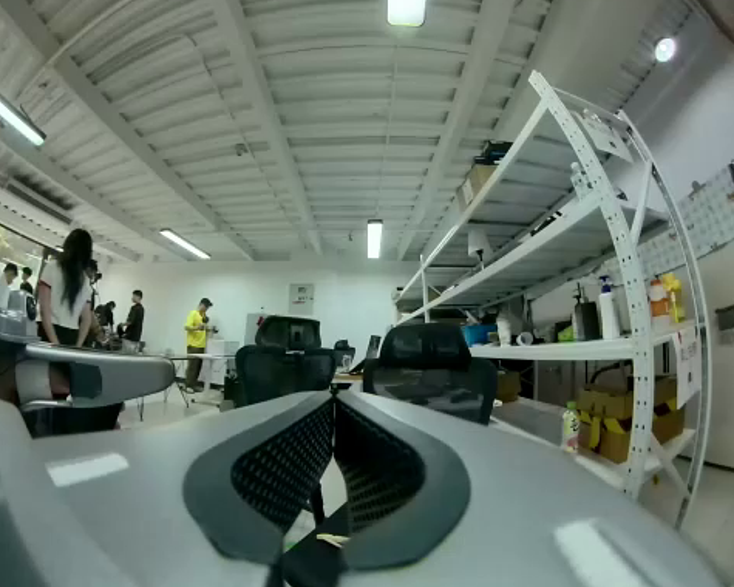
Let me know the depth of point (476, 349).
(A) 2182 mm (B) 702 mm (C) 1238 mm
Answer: (C)
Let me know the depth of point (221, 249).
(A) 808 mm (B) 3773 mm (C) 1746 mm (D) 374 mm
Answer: (B)
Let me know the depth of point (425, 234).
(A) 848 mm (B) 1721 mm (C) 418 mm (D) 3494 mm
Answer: (D)
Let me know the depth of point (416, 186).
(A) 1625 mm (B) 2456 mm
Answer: (B)
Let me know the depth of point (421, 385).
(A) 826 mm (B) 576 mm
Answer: (A)
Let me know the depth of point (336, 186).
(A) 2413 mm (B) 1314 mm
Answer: (A)
